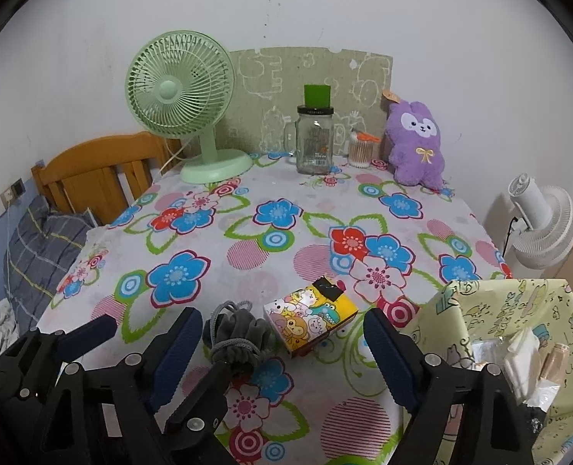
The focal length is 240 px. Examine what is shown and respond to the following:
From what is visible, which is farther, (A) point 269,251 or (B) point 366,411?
(A) point 269,251

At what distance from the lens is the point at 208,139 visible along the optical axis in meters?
0.478

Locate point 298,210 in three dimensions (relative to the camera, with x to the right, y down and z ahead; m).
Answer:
(0.019, -0.034, 0.374)

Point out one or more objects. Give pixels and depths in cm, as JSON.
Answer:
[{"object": "gray pouch", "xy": [238, 337], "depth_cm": 17.0}]

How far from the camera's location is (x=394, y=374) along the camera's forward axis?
75mm

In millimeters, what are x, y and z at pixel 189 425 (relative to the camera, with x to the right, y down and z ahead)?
(-35, 68, 58)

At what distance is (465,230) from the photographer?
13.05 inches

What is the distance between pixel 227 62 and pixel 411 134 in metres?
0.387

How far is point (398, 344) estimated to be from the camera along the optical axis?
0.267ft

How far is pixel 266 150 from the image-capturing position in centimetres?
60.7

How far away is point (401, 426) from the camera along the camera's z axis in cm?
12.6

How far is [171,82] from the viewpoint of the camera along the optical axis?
0.300 meters

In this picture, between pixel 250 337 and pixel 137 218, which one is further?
pixel 137 218

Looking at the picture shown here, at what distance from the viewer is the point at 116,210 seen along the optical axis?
74.5cm

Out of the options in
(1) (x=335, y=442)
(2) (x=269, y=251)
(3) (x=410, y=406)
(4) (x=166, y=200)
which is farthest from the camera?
(4) (x=166, y=200)

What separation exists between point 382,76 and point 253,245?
501mm

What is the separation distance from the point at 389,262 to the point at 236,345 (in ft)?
0.688

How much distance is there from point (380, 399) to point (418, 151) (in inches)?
17.97
